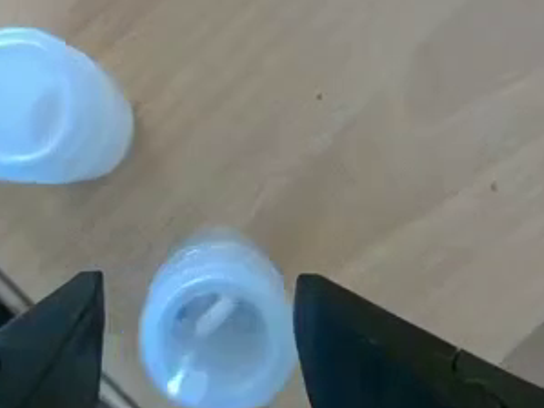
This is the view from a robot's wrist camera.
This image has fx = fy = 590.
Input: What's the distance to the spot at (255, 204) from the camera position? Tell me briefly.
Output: The z-distance from the camera to the spot at (255, 204) is 17.4 cm.
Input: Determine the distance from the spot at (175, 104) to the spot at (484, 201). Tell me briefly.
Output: The 3D distance between the spot at (175, 104) and the spot at (484, 201) comes to 9.2 cm.
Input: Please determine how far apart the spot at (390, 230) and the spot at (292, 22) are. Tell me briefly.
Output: Measured in 3D, the distance from the spot at (390, 230) to the spot at (292, 22) is 6.6 cm.
